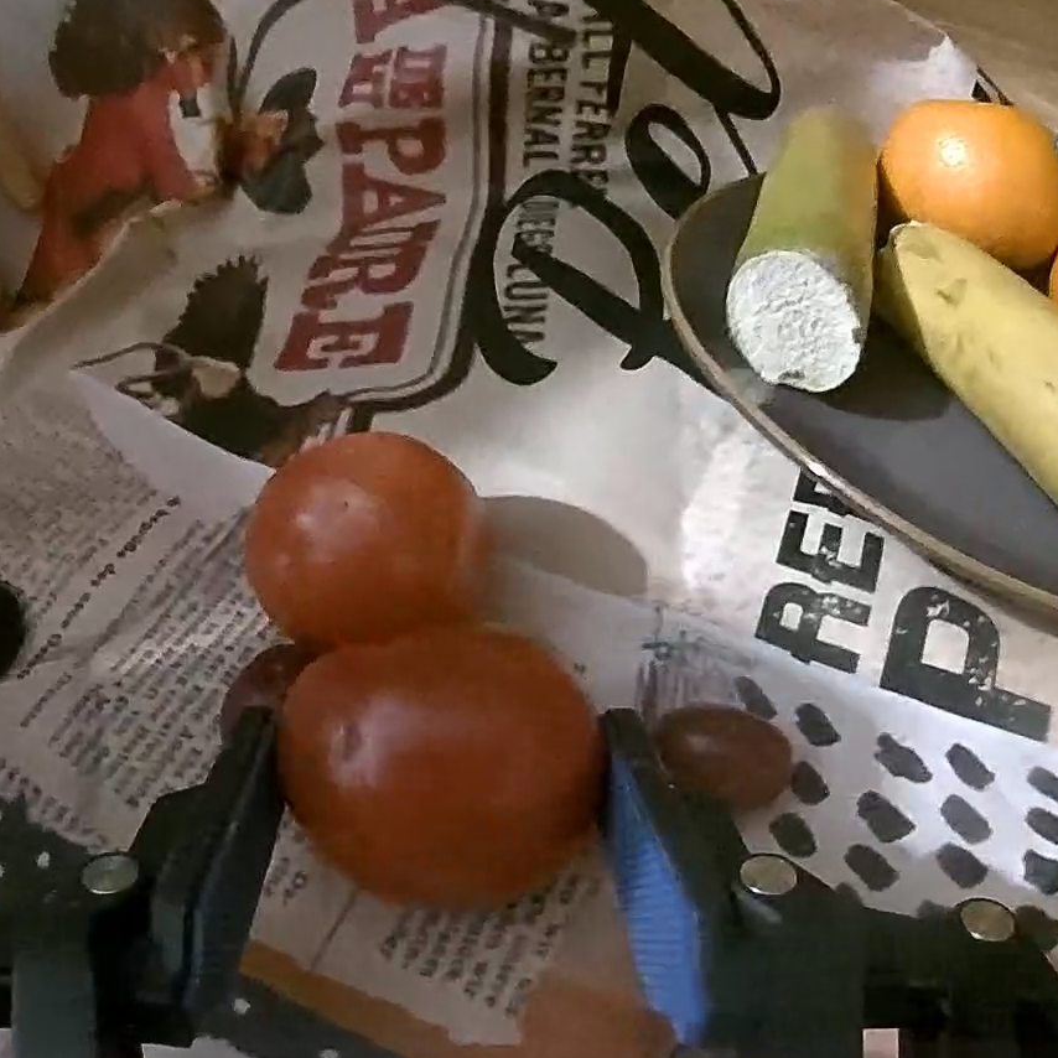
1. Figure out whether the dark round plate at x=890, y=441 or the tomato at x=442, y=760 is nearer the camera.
tomato
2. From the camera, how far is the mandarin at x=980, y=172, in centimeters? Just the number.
15.5
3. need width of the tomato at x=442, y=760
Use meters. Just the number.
0.045
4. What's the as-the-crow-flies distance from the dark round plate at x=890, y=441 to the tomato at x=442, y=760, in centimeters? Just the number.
13.2
